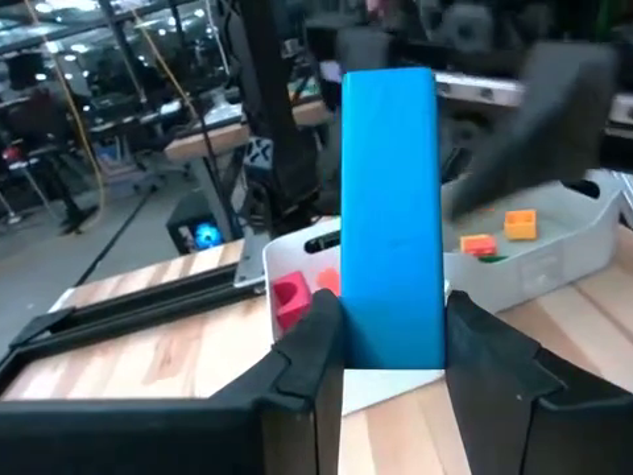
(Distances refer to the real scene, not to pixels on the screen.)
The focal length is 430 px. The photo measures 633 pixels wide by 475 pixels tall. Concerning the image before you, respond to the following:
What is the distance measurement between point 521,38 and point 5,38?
17.453ft

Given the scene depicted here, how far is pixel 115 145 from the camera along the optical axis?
14.050 feet

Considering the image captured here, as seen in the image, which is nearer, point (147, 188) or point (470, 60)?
point (470, 60)

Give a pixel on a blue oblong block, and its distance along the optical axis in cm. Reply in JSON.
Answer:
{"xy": [389, 210], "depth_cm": 10.4}

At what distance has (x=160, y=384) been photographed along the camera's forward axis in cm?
44.0

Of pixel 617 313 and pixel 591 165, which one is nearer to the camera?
pixel 591 165

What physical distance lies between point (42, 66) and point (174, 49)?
119.5 cm

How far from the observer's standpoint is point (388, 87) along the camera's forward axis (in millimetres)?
112

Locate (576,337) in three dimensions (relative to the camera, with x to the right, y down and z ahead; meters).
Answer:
(0.211, 0.081, 0.327)

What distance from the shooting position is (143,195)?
4658 millimetres

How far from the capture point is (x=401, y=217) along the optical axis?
0.339ft

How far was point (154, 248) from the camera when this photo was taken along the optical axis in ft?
10.507

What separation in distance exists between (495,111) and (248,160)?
337 millimetres

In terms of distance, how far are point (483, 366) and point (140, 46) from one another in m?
4.926

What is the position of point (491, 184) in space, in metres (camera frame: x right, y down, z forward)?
(0.063, -0.019, 0.149)

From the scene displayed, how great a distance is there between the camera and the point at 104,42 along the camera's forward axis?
13.854ft

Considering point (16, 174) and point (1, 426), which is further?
point (16, 174)

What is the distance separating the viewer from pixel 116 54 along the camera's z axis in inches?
167.44
